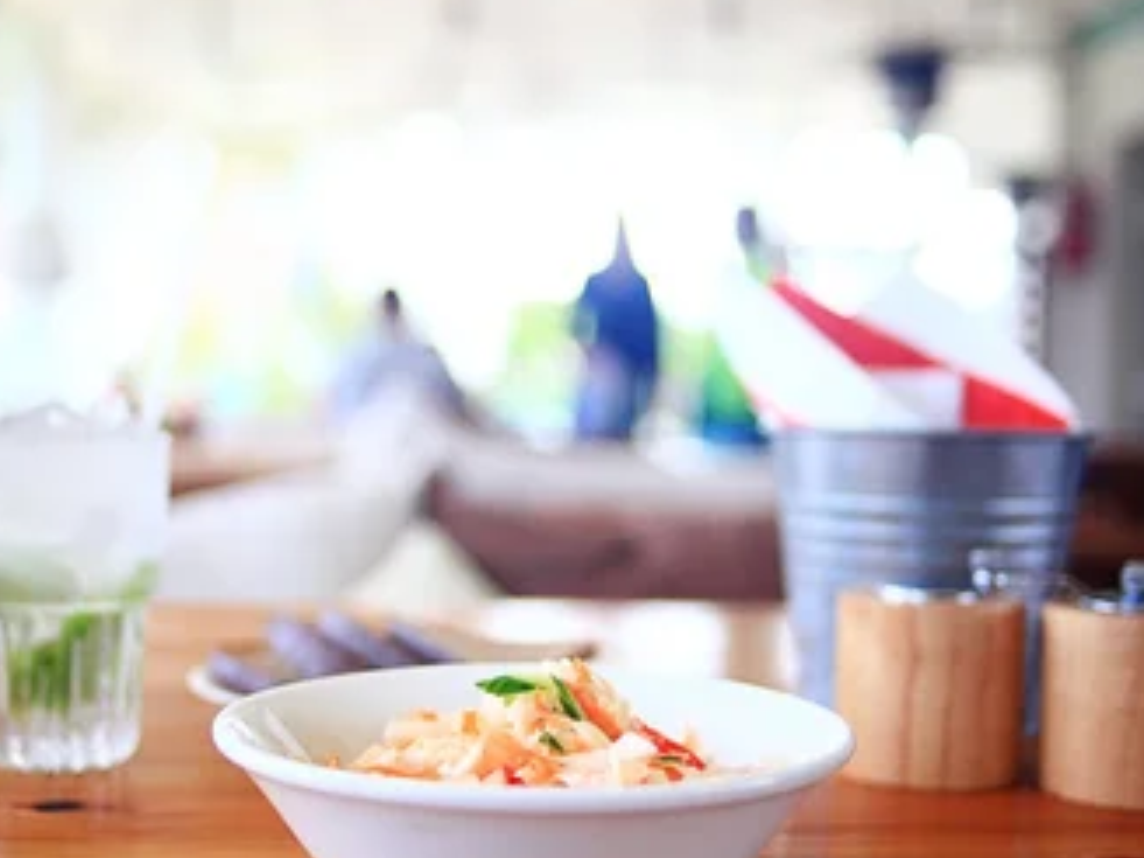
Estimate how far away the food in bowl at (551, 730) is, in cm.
57.8
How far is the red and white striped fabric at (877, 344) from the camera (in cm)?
91.5
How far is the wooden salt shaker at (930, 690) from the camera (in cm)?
77.9
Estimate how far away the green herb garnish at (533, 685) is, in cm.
60.4
